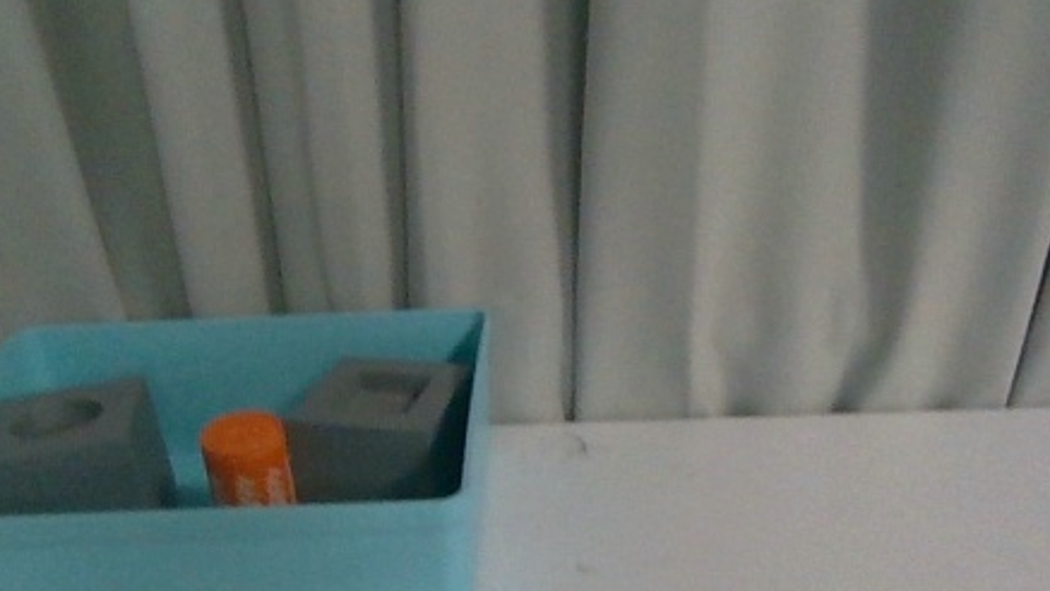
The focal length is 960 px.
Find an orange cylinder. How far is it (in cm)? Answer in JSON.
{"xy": [246, 455], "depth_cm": 51.5}
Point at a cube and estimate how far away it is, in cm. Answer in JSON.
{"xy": [80, 448], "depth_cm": 52.2}
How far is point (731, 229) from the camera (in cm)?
62.5
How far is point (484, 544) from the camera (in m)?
0.578
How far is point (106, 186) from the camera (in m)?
0.626
